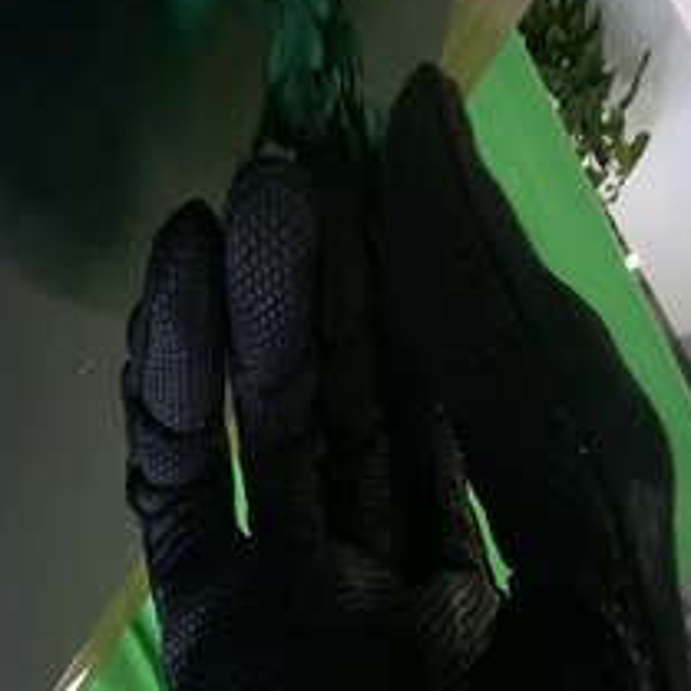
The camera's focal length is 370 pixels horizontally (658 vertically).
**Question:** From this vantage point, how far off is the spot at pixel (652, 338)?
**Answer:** The spot at pixel (652, 338) sits about 1.24 m away.

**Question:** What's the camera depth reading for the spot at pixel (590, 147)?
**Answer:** 2.62 m from the camera.

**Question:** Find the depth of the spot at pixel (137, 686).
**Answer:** It's about 1.26 m away.

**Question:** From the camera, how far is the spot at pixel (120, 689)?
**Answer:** Depth: 1.25 m.

